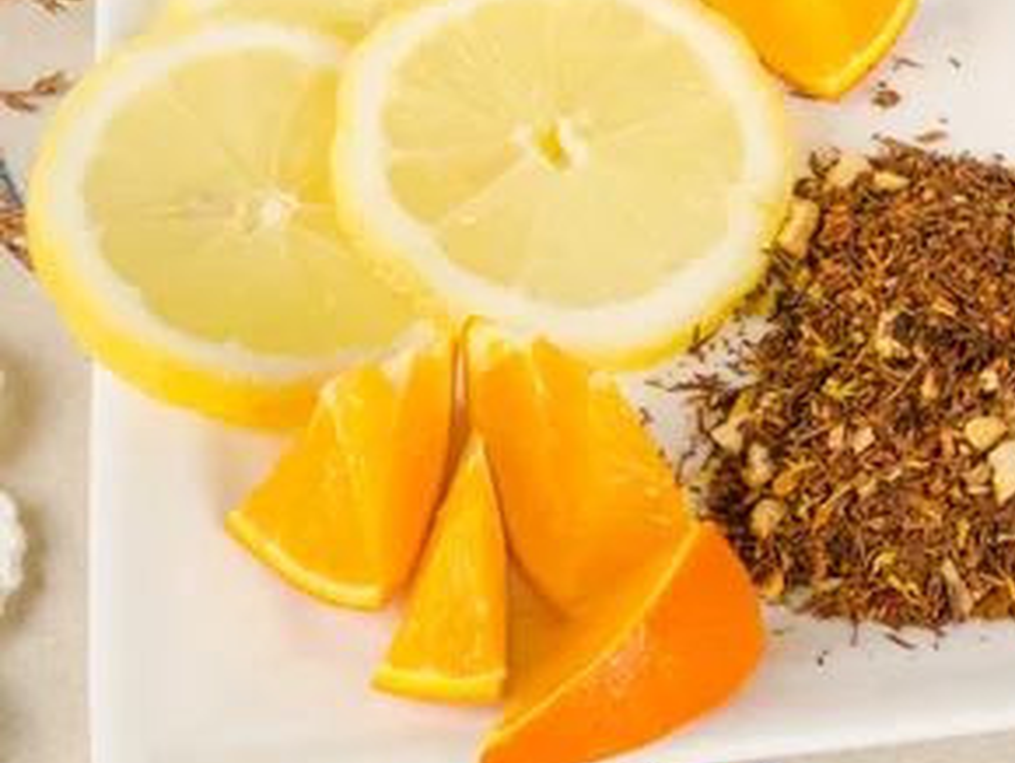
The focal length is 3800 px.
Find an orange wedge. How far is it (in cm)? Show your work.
Pixel: (568, 470)
Endpoints: (481, 320), (624, 579)
Apparent size = √((624 − 481)² + (579 − 320)²) = 296 px
True size ≈ 4.0 cm
Distance from the camera = focal length × true size ÷ apparent size = 3800 × 4.0 ÷ 296 = 51.4 cm
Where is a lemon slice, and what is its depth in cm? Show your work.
Pixel: (565, 159)
Endpoints: (341, 113), (785, 201)
Apparent size = √((785 − 341)² + (201 − 113)²) = 453 px
True size ≈ 6.4 cm
Distance from the camera = focal length × true size ÷ apparent size = 3800 × 6.4 ÷ 453 = 53.7 cm
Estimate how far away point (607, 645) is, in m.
0.482
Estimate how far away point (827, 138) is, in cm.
56.8
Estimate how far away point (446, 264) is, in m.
0.525
